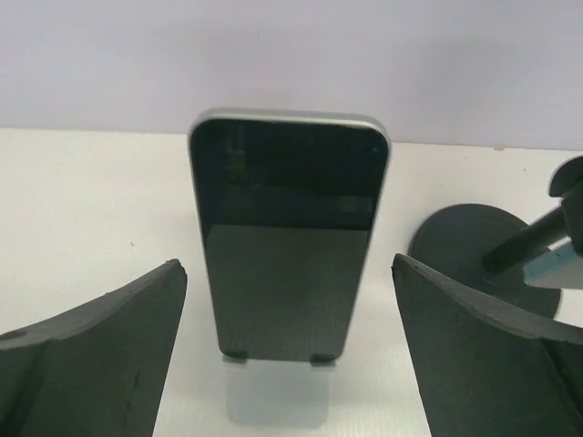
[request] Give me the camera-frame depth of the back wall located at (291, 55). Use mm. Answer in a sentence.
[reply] The back wall located at (291, 55) lies at roughly 257 mm from the camera.
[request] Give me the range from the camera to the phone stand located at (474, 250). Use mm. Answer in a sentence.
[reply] In camera coordinates, the phone stand located at (474, 250) has a depth of 267 mm.
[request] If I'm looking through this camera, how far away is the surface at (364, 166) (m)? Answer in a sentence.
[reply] The depth of the surface at (364, 166) is 0.12 m.
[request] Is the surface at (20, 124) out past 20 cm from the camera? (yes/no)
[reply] yes
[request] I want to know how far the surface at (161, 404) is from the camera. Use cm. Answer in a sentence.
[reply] The z-distance from the camera to the surface at (161, 404) is 23 cm.
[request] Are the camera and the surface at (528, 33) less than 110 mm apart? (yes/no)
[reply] no
